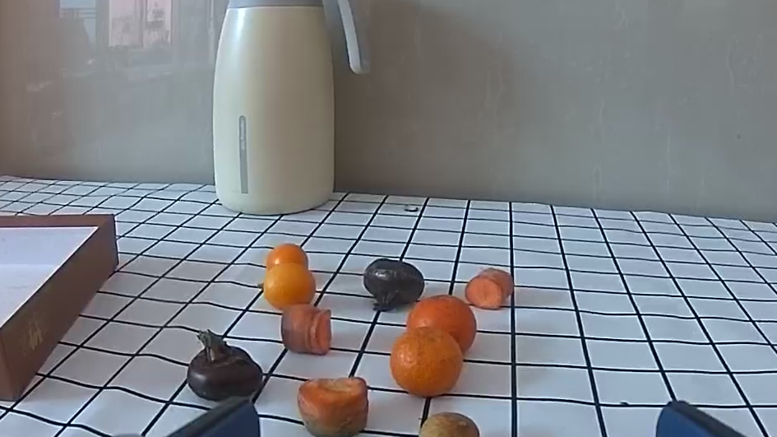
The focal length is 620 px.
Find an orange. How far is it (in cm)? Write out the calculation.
Pixel: (427, 355)
Edges: (390, 361), (462, 361)
Size in the image = 462 − 390 = 72 px
Real size ≈ 3.9 cm
Depth = focal length × real size ÷ size in the image = 620 × 3.9 ÷ 72 = 33.6 cm
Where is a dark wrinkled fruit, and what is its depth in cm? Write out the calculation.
Pixel: (395, 281)
Edges: (366, 289), (421, 273)
Size in the image = √((421 − 366)² + (289 − 273)²) = 57 px
Real size ≈ 4.1 cm
Depth = focal length × real size ÷ size in the image = 620 × 4.1 ÷ 57 = 44.6 cm
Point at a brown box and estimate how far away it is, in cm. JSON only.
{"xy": [6, 270], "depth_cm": 43.2}
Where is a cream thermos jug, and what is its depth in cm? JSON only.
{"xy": [271, 62], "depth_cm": 56.6}
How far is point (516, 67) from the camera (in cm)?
67.4
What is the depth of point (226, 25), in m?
0.57
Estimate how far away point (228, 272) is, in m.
0.48
